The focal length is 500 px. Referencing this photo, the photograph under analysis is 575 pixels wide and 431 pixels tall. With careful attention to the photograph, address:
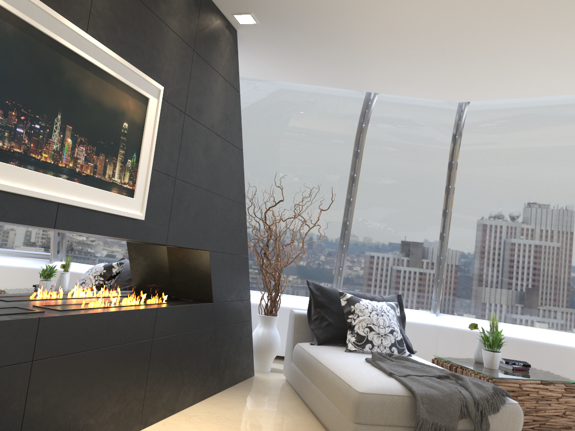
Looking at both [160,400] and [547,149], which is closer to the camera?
[160,400]

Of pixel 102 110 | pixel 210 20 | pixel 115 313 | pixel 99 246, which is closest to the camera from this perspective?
pixel 102 110

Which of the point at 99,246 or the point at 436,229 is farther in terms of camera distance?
the point at 436,229

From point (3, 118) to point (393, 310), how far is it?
357cm

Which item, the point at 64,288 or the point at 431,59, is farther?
the point at 431,59

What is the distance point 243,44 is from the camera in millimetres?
4161

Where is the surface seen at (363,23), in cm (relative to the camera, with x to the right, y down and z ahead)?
(54, -138, 358)

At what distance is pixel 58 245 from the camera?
9.22 feet

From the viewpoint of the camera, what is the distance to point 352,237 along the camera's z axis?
247 inches

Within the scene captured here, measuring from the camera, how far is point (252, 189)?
243 inches

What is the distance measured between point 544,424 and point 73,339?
3.78m

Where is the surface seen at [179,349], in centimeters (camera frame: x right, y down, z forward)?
(-75, 93, 346)

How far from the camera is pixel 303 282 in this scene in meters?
6.40

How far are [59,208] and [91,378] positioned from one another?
0.94 meters

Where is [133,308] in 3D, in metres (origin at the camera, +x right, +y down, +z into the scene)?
(-0.92, 0.55, 2.97)

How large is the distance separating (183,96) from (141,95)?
467 mm

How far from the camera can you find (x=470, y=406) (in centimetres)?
308

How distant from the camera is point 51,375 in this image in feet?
7.66

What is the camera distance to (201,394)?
12.6 feet

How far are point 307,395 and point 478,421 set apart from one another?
1382mm

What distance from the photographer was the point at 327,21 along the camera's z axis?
360cm

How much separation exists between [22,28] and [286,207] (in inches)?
172

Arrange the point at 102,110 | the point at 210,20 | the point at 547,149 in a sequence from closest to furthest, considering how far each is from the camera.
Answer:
the point at 102,110 < the point at 210,20 < the point at 547,149
